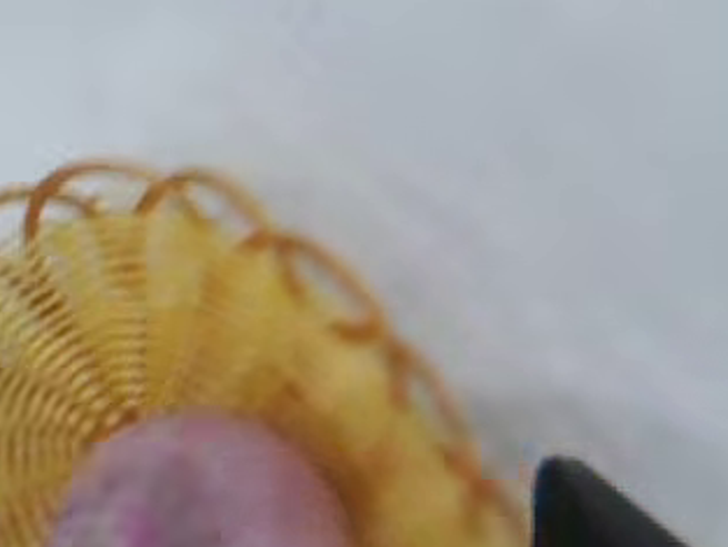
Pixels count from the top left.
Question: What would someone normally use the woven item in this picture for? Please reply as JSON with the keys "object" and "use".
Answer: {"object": "basket", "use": "holding or serving food and other small items"}

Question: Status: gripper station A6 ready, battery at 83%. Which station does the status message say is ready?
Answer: Station A6

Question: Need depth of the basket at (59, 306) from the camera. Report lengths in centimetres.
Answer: The distance from the camera to the basket at (59, 306) comes out to 25.8 cm.

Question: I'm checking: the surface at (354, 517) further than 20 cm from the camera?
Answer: yes

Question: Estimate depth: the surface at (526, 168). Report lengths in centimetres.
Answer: From the lens, the surface at (526, 168) is about 28.2 cm away.

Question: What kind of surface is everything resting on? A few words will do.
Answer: A plain, pale grey-white surface

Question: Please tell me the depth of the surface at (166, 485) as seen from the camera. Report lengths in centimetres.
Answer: The image puts the surface at (166, 485) at a depth of 23.0 cm.

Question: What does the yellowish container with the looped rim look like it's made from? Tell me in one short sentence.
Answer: It seems to be made of woven wicker or a similar cane-like material.

